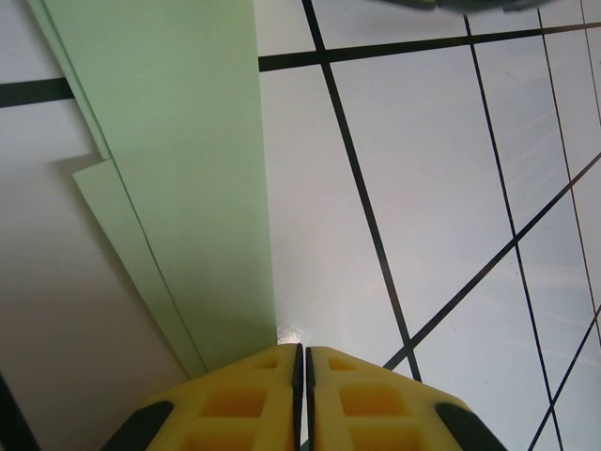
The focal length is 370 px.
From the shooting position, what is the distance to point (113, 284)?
0.07m

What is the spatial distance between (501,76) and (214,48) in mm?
164

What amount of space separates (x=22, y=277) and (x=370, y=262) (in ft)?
0.30

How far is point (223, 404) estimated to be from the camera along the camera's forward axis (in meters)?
0.07

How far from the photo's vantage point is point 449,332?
146 mm

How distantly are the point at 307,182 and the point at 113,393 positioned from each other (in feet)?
0.22

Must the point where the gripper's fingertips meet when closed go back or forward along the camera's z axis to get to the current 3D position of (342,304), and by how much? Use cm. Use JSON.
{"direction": "forward", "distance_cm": 1.7}

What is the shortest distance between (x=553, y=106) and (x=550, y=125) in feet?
0.05

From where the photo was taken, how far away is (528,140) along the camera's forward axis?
0.21 m

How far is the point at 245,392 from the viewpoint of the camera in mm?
70

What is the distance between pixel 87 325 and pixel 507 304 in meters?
0.18

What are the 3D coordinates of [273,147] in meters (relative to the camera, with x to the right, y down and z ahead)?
(-0.007, -0.021, 0.099)

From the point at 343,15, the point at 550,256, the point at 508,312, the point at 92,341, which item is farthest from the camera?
the point at 550,256

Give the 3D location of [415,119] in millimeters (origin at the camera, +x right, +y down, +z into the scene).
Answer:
(44, -41, 140)

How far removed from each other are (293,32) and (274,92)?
21mm

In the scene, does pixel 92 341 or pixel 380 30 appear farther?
pixel 380 30

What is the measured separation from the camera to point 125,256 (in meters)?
0.07

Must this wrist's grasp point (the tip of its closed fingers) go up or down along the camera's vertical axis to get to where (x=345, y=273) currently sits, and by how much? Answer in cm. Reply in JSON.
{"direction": "up", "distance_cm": 2.0}

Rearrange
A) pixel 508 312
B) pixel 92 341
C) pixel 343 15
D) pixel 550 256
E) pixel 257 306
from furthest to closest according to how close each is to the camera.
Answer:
pixel 550 256, pixel 508 312, pixel 343 15, pixel 257 306, pixel 92 341

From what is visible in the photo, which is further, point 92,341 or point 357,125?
point 357,125

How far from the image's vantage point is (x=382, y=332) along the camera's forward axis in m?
0.12

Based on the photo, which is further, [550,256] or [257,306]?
[550,256]

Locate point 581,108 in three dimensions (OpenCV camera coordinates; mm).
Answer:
(209, -88, 272)

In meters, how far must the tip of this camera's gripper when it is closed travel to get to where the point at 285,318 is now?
0.01

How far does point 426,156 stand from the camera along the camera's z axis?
0.14 meters

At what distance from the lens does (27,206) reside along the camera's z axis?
0.07 m

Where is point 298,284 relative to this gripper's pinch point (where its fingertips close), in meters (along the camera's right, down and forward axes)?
(-0.002, -0.019, 0.008)
